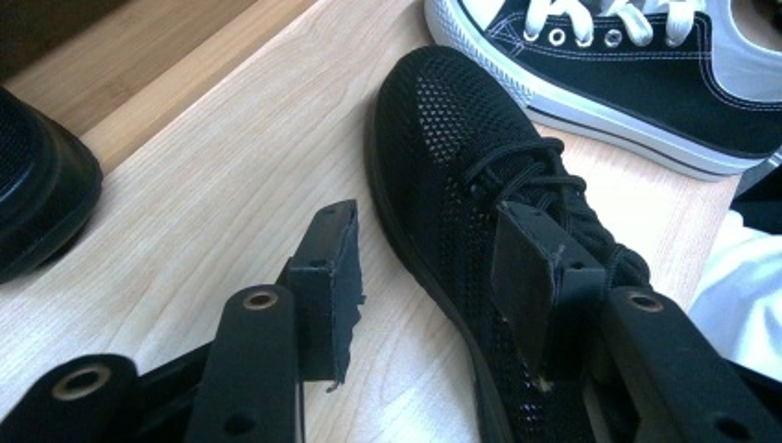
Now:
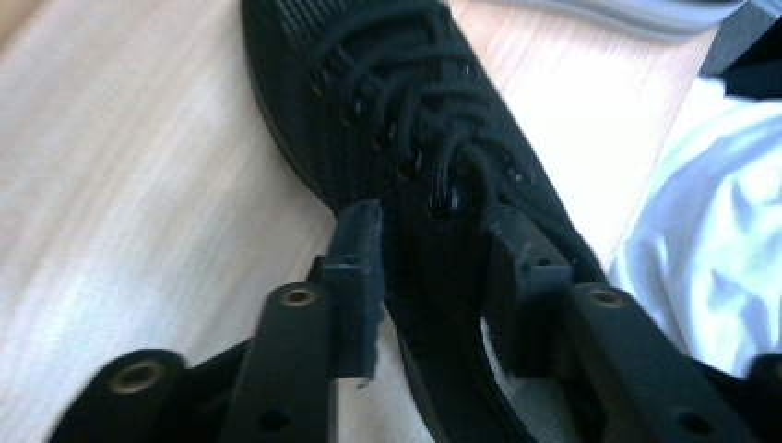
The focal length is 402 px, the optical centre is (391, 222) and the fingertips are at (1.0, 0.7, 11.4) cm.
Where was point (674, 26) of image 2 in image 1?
[708, 168]
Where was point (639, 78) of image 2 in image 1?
[681, 205]
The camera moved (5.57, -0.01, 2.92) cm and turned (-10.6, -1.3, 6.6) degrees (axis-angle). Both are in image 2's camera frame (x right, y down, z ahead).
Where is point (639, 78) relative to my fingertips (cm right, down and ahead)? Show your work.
Same point in image 1: (681, 205)
Lens distortion: small
Without the rotation = (681, 205) rotated by (10.6, 1.3, -6.6) degrees = (697, 92)
Disparity in x = 697 − 639 = 58 px
Pixels from centre = 697 − 391 = 306 px
Depth = (focal length × move right − pixels from centre × move ahead) ÷ disparity = (402 × 5.57 − 306 × 2.92) ÷ 58 = (2239.14 − 893.52) ÷ 58 = 1345.62 ÷ 58 = 23.2 cm
Right of the camera = (x − centre x) × depth ÷ focal length = (639 − 391) × 23.2 ÷ 402 = 14.3 cm
Down from the camera = (y − centre y) × depth ÷ focal length = (78 − 222) × 23.2 ÷ 402 = -8.3 cm
From the fingertips = (right, down, depth) − fingertips = (14.3, -8.3, 23.2) − (1.0, 0.7, 11.4) = (13.3, -9.0, 11.8) cm
Between the fingers? no
